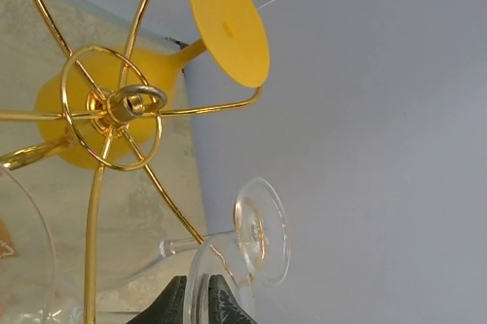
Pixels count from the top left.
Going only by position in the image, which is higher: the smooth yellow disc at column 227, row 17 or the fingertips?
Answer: The smooth yellow disc at column 227, row 17 is higher in the image.
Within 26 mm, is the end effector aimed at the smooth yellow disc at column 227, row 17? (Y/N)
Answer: N
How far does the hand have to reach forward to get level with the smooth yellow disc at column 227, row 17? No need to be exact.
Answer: The smooth yellow disc at column 227, row 17 is 16 cm ahead.
